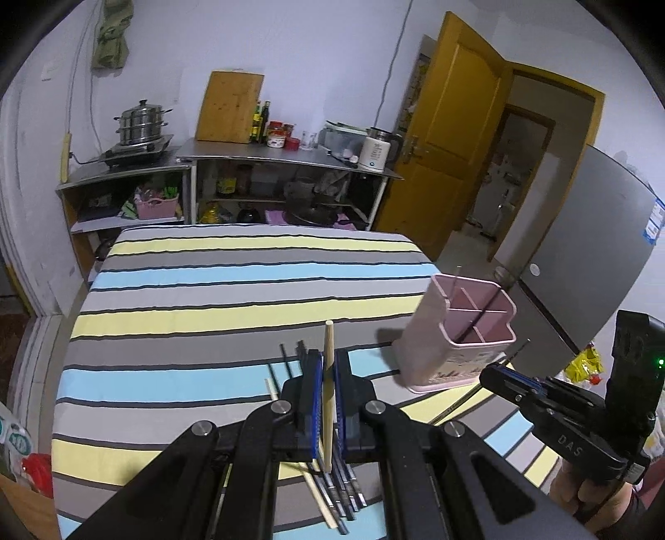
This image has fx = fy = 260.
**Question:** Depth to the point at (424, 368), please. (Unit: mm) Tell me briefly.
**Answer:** The z-distance from the camera to the point at (424, 368) is 308 mm.

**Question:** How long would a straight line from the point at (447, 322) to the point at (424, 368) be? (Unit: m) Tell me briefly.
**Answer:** Going straight from the point at (447, 322) to the point at (424, 368) covers 0.067 m.

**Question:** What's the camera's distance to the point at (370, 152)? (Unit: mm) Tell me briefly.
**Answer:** In camera coordinates, the point at (370, 152) has a depth of 1195 mm.

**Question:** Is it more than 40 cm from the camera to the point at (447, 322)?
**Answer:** No.

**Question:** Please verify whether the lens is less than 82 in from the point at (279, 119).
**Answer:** Yes.

